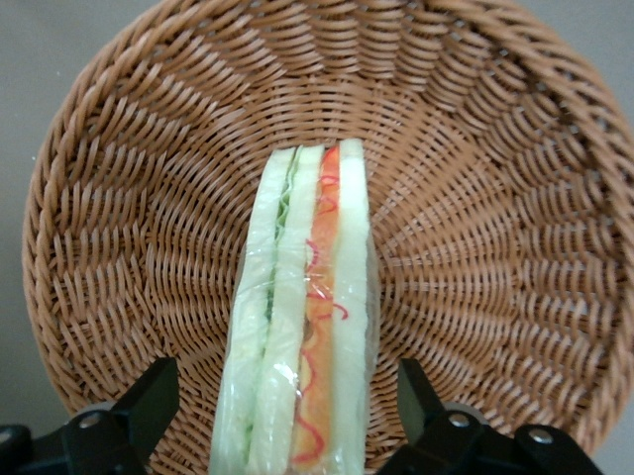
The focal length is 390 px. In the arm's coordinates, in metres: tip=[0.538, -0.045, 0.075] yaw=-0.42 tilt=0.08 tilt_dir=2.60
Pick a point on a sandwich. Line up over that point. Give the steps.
Sandwich: pixel (302, 326)
Spot straight below the gripper: (291, 365)
Gap right in the picture ~ 0.008 m
Gap up in the picture ~ 0.028 m
Picture right, in the arm's axes = (cos(yaw), sin(yaw)) = (cos(-0.42), sin(-0.42)) = (0.913, -0.408)
Picture up, in the arm's axes = (-sin(yaw), cos(yaw)) = (0.408, 0.913)
Move = gap right * picture right + gap up * picture up = 0.008 * (0.913, -0.408) + 0.028 * (0.408, 0.913) = (0.019, 0.022) m
New position = tip + move = (0.538, -0.045) + (0.019, 0.022) = (0.557, -0.023) m
Distance to move = sqrt(0.019**2 + 0.022**2) = 0.029 m
Lined up before the move (within 0.02 m)? 0.029 >= 0.02, so no
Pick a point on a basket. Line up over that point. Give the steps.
Basket: pixel (496, 257)
Spot straight below the gripper: (291, 365)
Gap right in the picture ~ 0.103 m
Gap up in the picture ~ 0.036 m
Picture right, in the arm's axes = (cos(yaw), sin(yaw)) = (cos(-0.42), sin(-0.42)) = (0.913, -0.408)
Picture up, in the arm's axes = (-sin(yaw), cos(yaw)) = (0.408, 0.913)
Move = gap right * picture right + gap up * picture up = 0.103 * (0.913, -0.408) + 0.036 * (0.408, 0.913) = (0.109, -0.009) m
New position = tip + move = (0.538, -0.045) + (0.109, -0.009) = (0.647, -0.054) m
Distance to move = sqrt(0.109**2 + (-0.009)**2) = 0.109 m
Lined up before the move (within 0.02 m)? 0.109 >= 0.02, so no
